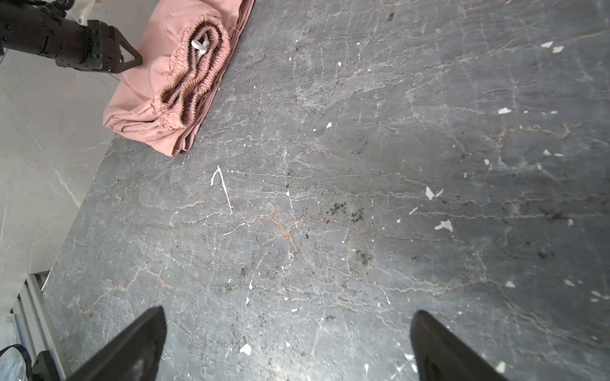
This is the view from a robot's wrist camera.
Distance of the spot at pixel (x=100, y=42) from the lens? About 0.341 m.
Distance of the spot at pixel (x=164, y=124) from the lens? About 0.349 m.
Distance of the spot at pixel (x=172, y=357) from the lens? About 0.274 m.
Distance of the spot at pixel (x=38, y=195) from the lens? About 0.489 m.
